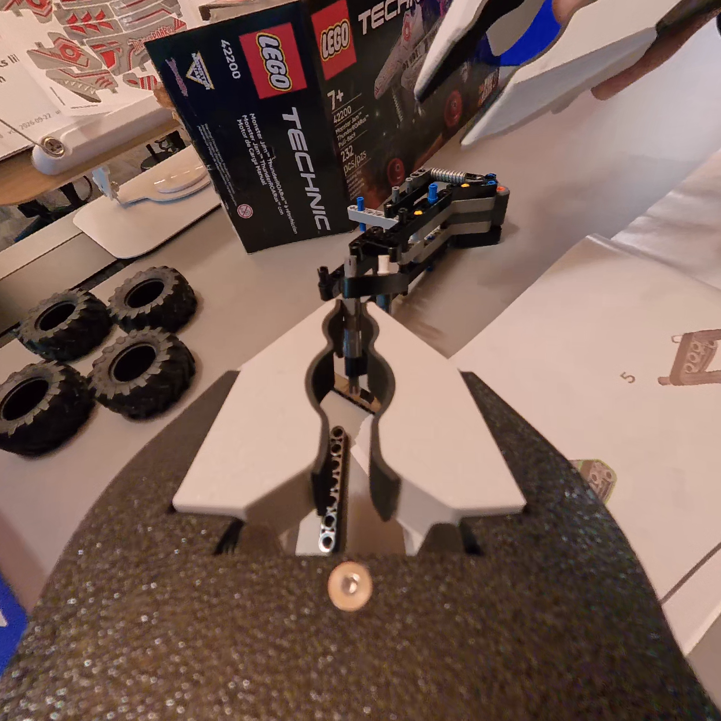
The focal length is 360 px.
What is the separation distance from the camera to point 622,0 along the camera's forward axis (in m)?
0.112

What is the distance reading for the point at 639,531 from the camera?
0.142m

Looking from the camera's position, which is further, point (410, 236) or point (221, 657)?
point (410, 236)

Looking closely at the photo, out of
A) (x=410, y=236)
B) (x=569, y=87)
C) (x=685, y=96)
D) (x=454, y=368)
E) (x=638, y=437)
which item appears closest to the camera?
(x=454, y=368)

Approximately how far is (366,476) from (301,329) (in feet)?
0.297

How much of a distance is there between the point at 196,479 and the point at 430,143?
34.5 centimetres

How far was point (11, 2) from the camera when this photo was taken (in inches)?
7.62

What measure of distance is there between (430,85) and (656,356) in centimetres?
15.3

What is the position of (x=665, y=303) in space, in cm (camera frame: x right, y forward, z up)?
(14.3, 16.9, 2.7)

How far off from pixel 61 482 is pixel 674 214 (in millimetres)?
405

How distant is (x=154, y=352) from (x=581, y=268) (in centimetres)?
25.5

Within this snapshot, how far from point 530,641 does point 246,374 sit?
77 millimetres

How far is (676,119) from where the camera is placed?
29.0cm

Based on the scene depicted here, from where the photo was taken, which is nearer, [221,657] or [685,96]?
[221,657]

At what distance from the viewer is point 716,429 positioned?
0.480ft

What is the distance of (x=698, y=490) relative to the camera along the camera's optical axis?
142 millimetres

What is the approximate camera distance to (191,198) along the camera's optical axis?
0.360 meters

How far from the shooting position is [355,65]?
0.696ft

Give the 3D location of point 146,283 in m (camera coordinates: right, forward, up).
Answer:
(-0.159, 0.256, 0.058)

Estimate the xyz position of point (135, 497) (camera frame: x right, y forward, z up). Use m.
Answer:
(-0.042, 0.066, -0.025)

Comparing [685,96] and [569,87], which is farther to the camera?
[685,96]

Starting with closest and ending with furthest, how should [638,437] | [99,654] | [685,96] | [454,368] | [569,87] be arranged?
1. [99,654]
2. [454,368]
3. [569,87]
4. [638,437]
5. [685,96]

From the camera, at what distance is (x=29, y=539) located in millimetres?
182
